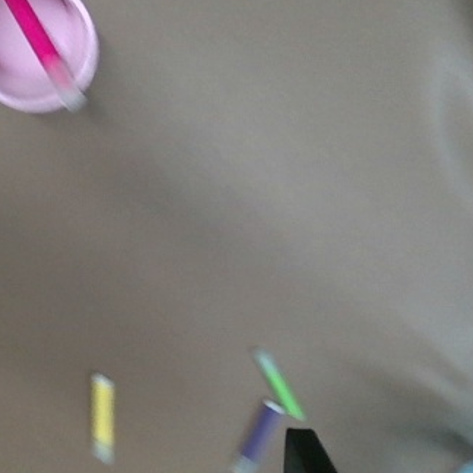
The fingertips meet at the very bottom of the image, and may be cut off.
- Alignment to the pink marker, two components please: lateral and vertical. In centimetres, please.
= left by 7.1, then up by 18.6
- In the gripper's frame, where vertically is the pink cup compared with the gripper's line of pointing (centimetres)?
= up by 19.2
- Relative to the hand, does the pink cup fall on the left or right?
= left
